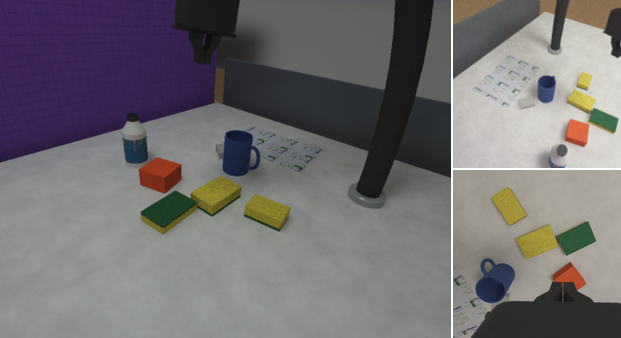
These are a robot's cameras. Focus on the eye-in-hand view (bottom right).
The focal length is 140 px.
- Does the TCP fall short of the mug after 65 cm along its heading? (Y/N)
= N
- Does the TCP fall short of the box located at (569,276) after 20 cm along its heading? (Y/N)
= Y
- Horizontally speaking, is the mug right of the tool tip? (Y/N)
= N
